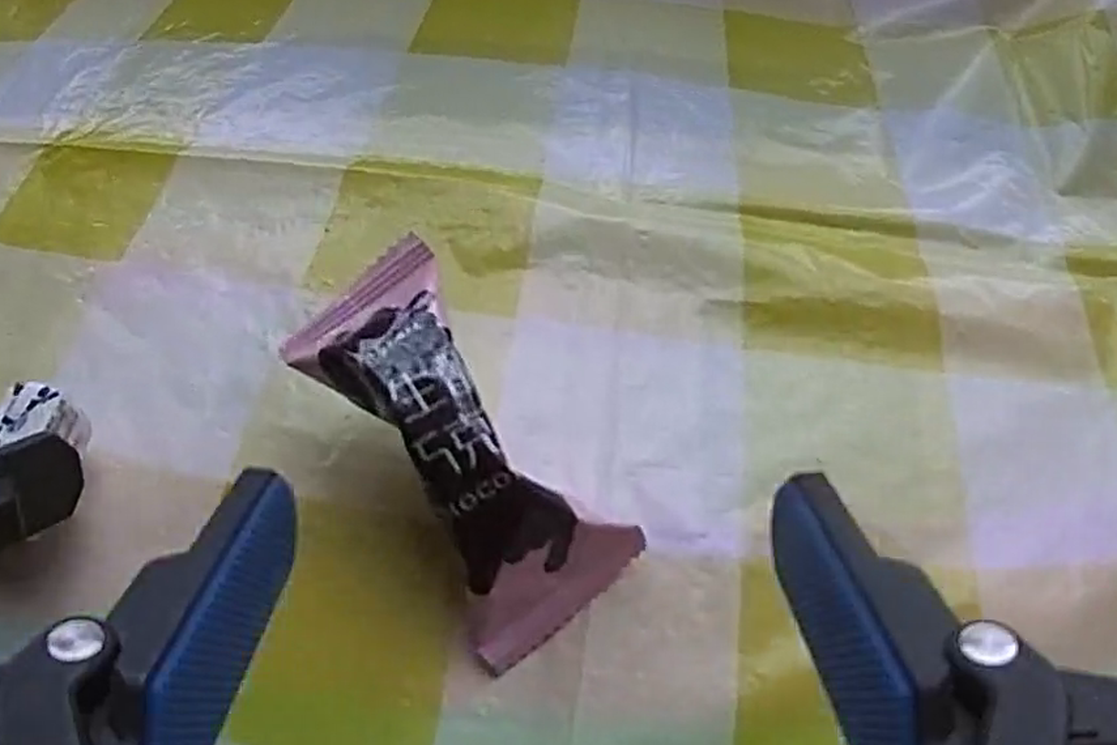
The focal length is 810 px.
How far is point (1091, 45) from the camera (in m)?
0.256
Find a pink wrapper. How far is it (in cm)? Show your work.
Location: (382, 347)
Edges: (337, 299), (575, 614)
Span in the image = √((575 - 337)² + (614 - 299)²) = 395 px
True span ≈ 7.9 cm
Depth = focal length × true span / span in the image = 810 × 7.9 / 395 = 16.2 cm
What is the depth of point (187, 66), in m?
0.264
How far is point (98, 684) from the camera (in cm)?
6.6
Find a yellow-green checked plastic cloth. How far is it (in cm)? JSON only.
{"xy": [853, 63], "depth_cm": 27.6}
